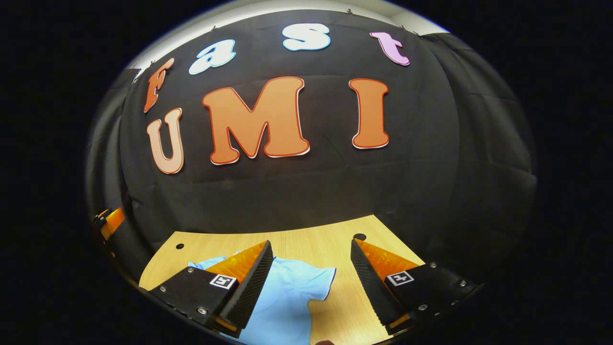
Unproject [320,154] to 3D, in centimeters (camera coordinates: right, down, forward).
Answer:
(4.6, -8.8, 53.7)

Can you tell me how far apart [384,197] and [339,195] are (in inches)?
9.06

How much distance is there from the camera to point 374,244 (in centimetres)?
47.6

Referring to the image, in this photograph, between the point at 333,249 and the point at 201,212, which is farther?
the point at 201,212

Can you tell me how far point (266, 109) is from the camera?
0.45 m

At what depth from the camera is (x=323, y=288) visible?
1.036 ft

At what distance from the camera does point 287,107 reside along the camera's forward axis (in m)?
0.46

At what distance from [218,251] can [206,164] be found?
0.41 metres

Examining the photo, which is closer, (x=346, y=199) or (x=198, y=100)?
(x=198, y=100)

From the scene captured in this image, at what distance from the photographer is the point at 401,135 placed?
0.54m

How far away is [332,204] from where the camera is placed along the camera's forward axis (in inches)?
24.78

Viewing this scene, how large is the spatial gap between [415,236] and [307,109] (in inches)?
36.08

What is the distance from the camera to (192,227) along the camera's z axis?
603 mm

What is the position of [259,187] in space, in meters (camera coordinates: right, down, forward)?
(-0.180, 0.046, 0.563)

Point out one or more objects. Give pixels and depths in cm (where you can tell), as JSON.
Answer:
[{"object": "shirt", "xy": [287, 306]}, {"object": "sleeve", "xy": [321, 282], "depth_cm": 33.8}, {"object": "pale wooden table", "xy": [316, 244], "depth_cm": 53.7}]

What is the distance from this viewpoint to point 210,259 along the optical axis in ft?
1.42

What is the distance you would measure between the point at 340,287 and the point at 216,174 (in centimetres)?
60.3
